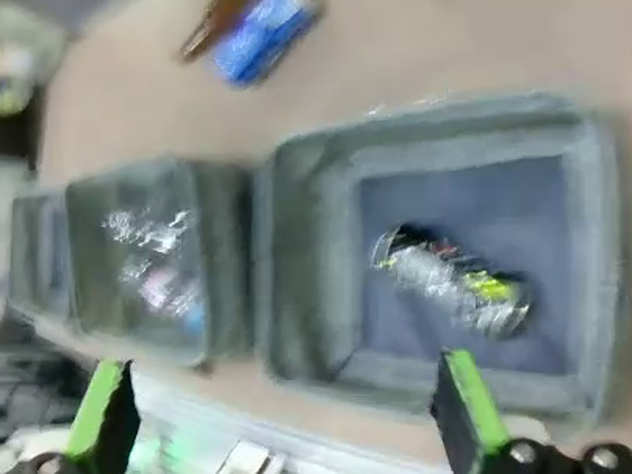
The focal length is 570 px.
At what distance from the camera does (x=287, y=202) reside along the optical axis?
50.0cm

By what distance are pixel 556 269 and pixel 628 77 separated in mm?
151

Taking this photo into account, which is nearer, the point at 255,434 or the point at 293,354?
the point at 293,354

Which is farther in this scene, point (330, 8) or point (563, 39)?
point (330, 8)

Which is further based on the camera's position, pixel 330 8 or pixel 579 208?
pixel 330 8

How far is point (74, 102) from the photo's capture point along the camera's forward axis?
0.99 meters

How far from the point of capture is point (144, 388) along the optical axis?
1019 mm

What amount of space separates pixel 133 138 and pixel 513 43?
590 mm

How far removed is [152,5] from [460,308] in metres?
0.68

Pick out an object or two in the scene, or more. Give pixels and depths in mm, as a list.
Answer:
- basket [307,258]: 519 mm

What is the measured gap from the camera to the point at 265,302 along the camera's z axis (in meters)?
0.48

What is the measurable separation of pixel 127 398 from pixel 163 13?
0.77 m

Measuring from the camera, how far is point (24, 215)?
97.0 centimetres

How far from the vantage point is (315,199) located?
527mm

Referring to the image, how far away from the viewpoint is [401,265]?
43.1 cm

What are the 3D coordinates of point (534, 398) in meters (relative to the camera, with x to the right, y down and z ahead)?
(0.161, 0.119, 0.383)

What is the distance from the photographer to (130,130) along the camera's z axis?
821mm

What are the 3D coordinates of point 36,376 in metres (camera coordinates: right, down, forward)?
(-1.266, 0.655, 2.312)
